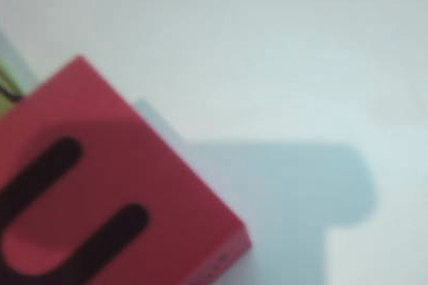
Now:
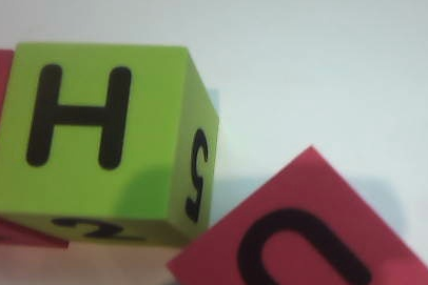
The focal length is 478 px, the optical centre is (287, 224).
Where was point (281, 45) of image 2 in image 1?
out of view
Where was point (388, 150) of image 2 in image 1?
[337, 46]
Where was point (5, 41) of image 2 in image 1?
out of view
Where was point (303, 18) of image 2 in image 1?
out of view
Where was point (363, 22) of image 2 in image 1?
out of view
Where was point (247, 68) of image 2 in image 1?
out of view
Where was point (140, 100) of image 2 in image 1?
out of view
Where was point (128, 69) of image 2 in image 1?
out of view
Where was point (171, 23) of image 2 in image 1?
out of view
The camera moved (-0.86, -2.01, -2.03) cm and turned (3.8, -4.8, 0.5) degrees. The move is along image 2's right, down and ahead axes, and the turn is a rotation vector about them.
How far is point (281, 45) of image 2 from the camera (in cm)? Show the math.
Match in image 1: out of view, so can't triangulate
Estimated depth ≈ 18.6 cm
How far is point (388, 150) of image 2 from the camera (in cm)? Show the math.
Match in image 1: (337, 46)
Lens distortion: small
With the camera's turn undone = (337, 46) rotated by (-3.8, 4.8, -0.5) degrees = (375, 79)
Shift in y = 79 - 150 = -71 px
Pixels from centre = 79 - 224 = -145 px
Depth = (focal length · move down - pixels from centre · move ahead) / shift = (478 · (-2.01) - (-145) · (-2.03)) / (-71) = (-960.78 - 294.35) / (-71) = -1255.13 / (-71) = 17.7 cm
